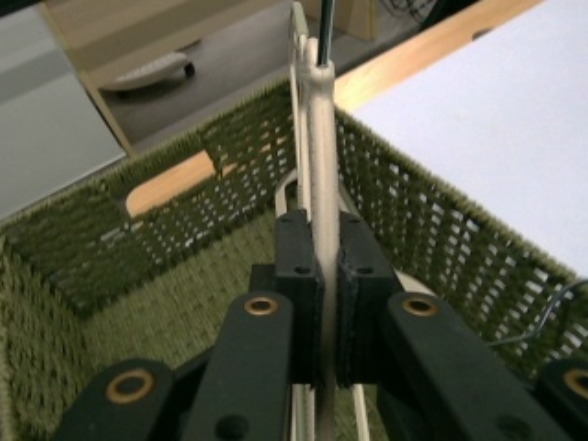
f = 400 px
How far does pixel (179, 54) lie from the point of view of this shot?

That's 1.784 m.

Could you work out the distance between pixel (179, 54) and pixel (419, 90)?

Somewhere around 1.582 m.

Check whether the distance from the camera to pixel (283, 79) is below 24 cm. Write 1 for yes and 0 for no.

0

